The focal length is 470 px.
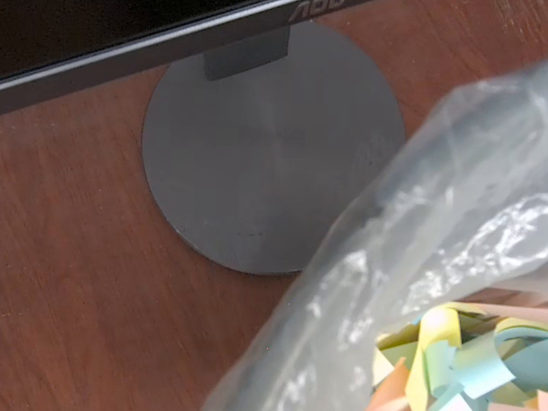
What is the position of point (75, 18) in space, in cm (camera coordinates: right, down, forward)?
(-6.4, -5.5, 15.9)

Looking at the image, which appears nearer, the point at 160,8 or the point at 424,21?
the point at 160,8

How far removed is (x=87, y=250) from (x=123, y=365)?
8.3cm

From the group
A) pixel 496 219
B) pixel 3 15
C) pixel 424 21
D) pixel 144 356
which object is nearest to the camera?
pixel 496 219

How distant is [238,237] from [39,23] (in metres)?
0.20

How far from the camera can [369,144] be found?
35.7 centimetres

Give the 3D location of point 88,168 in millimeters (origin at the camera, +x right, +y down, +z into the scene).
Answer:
(-140, -24, 354)

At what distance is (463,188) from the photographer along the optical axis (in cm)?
9.9

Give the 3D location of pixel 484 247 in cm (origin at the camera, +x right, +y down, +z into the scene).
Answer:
(5.2, 1.0, 11.8)

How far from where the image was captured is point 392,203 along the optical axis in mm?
96

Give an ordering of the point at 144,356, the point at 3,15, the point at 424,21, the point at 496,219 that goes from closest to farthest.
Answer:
the point at 496,219 < the point at 3,15 < the point at 144,356 < the point at 424,21

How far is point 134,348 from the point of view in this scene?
12.27 inches

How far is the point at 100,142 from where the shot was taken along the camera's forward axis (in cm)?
36.1

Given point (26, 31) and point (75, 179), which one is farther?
point (75, 179)

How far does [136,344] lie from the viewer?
313 millimetres

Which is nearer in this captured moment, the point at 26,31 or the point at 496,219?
the point at 496,219

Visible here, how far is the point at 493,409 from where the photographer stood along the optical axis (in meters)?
0.17

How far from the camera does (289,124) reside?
35.9 centimetres

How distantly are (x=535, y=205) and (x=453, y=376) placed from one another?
0.10m

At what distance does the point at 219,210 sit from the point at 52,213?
0.12 m

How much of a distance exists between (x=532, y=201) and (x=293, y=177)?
0.24 metres

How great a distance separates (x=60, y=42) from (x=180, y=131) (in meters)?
0.19

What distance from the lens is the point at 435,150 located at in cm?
10.0
